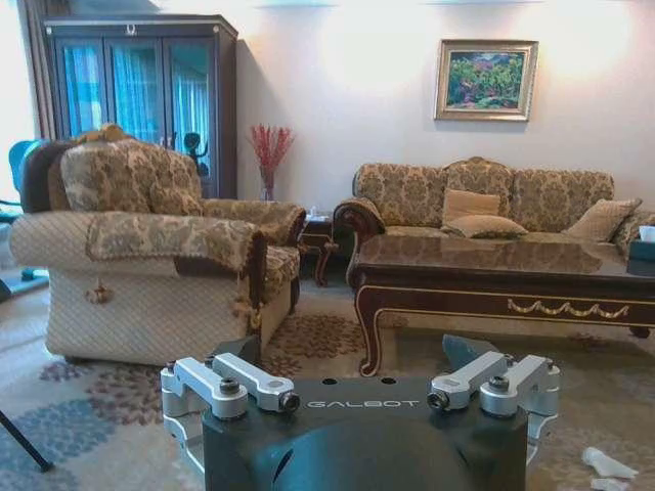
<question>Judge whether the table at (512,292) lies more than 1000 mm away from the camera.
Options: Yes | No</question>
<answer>Yes</answer>
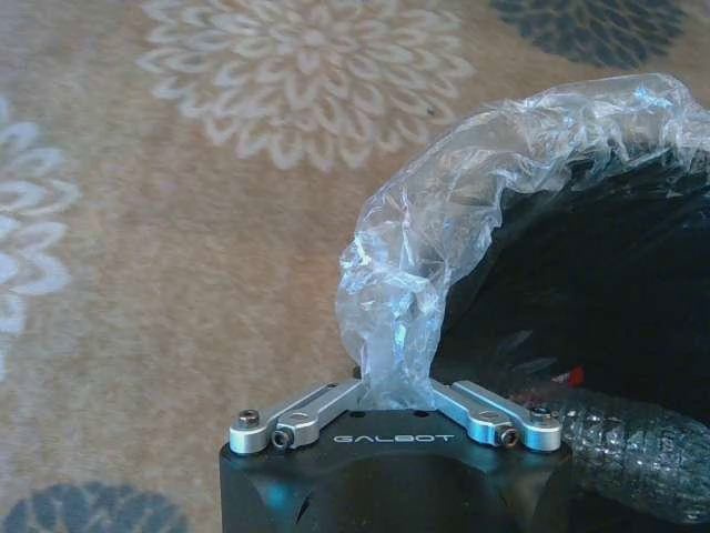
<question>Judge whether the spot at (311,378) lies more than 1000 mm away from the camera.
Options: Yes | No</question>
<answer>No</answer>
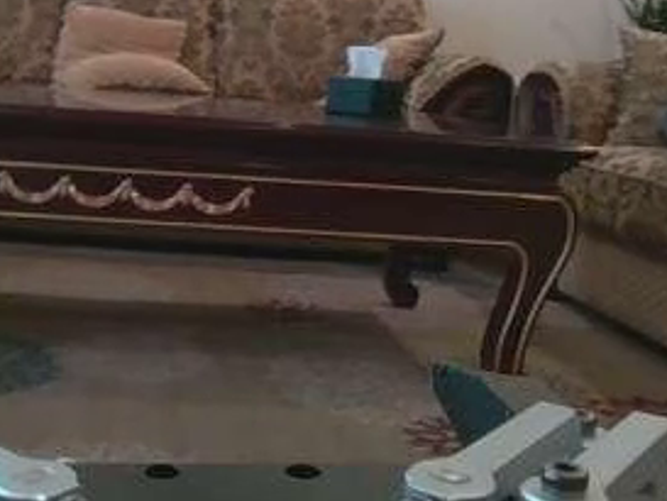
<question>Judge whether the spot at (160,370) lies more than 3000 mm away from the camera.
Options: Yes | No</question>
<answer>No</answer>
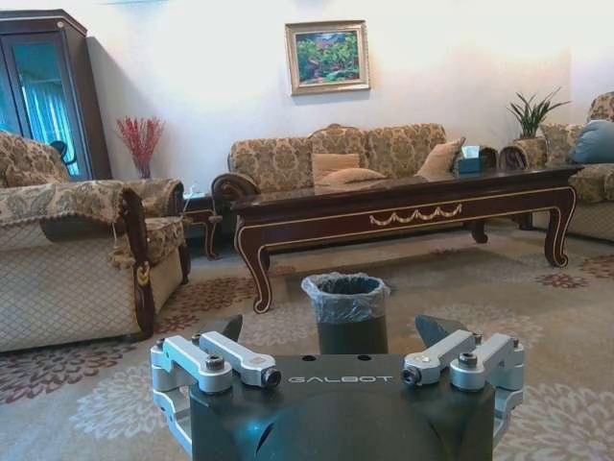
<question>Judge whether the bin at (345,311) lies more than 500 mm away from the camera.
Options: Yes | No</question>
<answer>Yes</answer>
